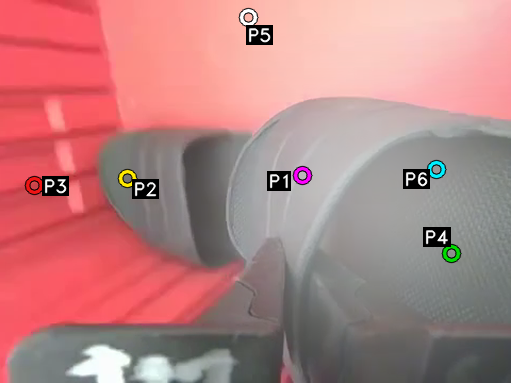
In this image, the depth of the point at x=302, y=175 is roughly 10 cm.
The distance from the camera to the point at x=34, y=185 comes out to 24 cm.
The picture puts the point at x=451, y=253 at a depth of 13 cm.
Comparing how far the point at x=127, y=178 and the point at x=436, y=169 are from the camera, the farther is the point at x=127, y=178.
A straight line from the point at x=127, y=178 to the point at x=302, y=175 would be 19 cm long.
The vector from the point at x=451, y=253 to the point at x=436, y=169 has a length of 3 cm.
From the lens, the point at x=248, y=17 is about 22 cm away.
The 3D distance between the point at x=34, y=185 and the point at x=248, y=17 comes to 19 cm.
